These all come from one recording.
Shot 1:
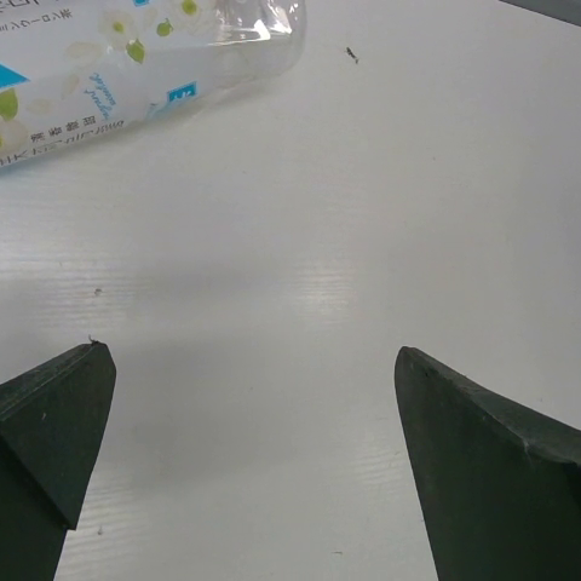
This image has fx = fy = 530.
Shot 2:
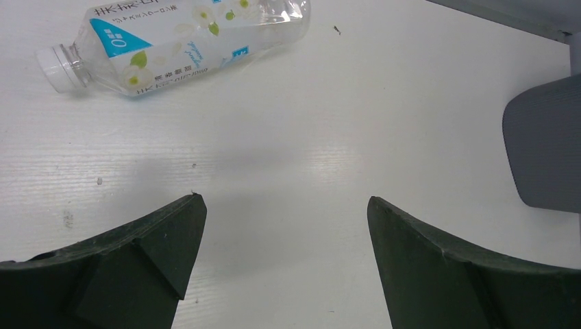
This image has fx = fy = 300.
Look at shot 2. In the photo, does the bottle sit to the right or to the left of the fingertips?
left
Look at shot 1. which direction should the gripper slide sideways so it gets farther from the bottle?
right
